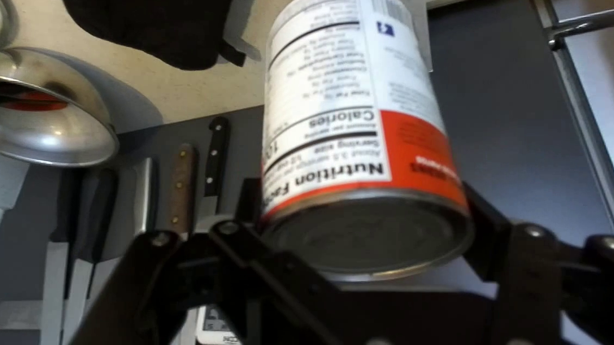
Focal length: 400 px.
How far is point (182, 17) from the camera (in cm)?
34.3
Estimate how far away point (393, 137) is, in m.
0.128
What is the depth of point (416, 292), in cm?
9.4
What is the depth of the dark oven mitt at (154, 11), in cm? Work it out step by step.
Physical size: about 13.7 cm
Endpoints: (68, 11), (227, 11)
Size in pixels = 227 - 68 = 159 px
Depth = focal length * physical size / size in pixels = 400 * 13.7 / 159 = 34.5 cm
